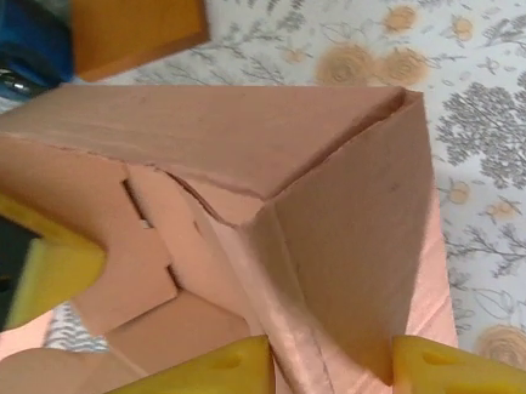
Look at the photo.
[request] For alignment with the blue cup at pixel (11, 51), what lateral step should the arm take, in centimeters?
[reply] 23.3 cm left or so.
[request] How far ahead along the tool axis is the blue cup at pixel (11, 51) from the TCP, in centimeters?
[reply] Approx. 28.8 cm.
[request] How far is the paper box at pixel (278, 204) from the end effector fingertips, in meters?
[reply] 0.042 m, roughly.
